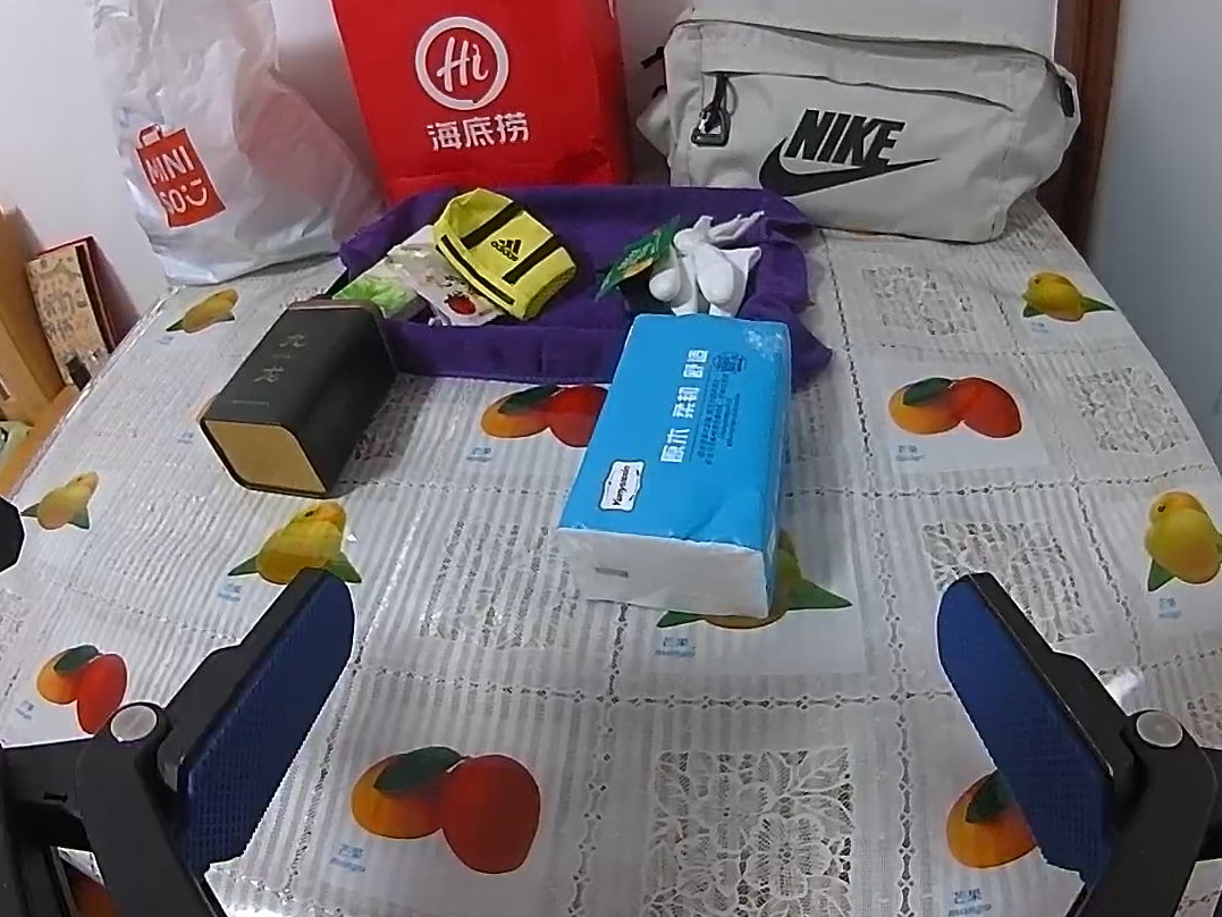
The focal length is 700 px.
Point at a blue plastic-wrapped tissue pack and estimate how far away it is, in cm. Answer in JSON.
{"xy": [690, 445], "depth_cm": 31.1}
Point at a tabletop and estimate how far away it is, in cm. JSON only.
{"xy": [747, 797], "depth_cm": 23.6}
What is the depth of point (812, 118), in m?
0.52
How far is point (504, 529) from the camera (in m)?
0.36
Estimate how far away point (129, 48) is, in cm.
42.8
